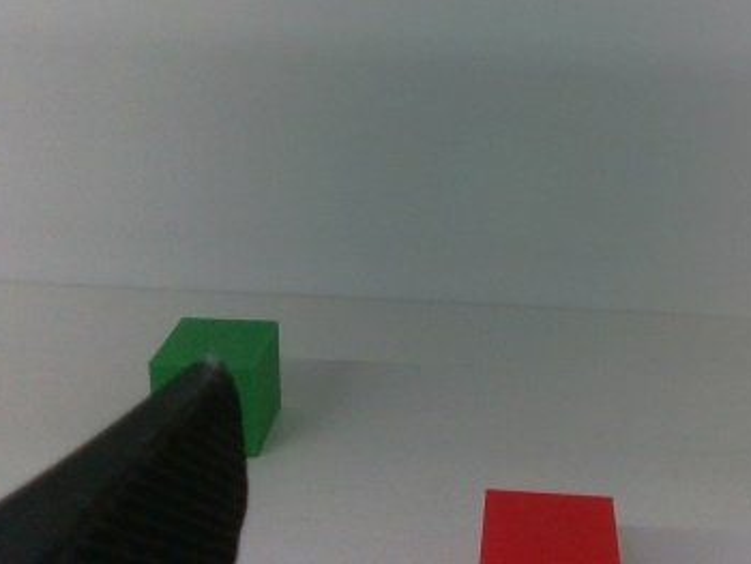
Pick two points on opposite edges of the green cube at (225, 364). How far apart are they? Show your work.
True size ≈ 6.7 cm
Endpoints: (174, 329), (280, 402)
Size in the image = √((280 - 174)² + (402 - 329)²) = 129 px
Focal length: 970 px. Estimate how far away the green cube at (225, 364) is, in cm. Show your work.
Distance from the camera = focal length · true size / size in the image = 970 · 6.7 / 129 = 50.4 cm
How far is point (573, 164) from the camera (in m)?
0.62
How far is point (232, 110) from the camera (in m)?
0.61
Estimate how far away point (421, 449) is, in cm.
49.3
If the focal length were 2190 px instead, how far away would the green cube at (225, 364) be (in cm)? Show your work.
Distance from the camera = focal length · true size / size in the image = 2190 · 6.7 / 129 = 113.7 cm
